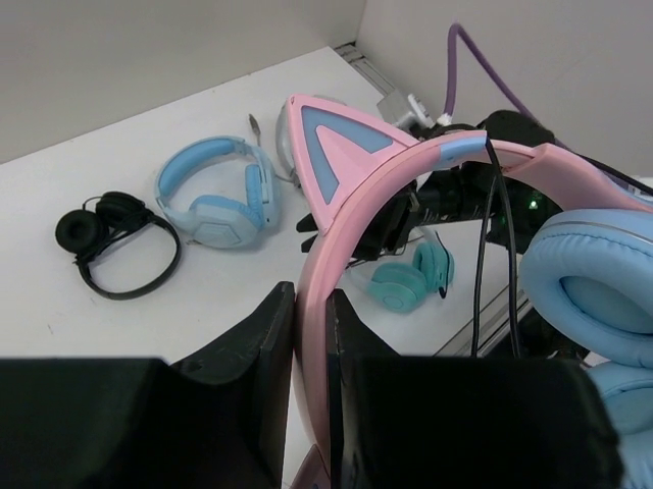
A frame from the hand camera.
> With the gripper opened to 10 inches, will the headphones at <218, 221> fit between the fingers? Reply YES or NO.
YES
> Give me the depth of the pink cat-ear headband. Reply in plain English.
Approximately 5.5 inches.
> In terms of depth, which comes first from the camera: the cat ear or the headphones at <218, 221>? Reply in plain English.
The nearer one is the cat ear.
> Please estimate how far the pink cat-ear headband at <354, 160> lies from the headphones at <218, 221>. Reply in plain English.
Around 19.0 inches, point to point.
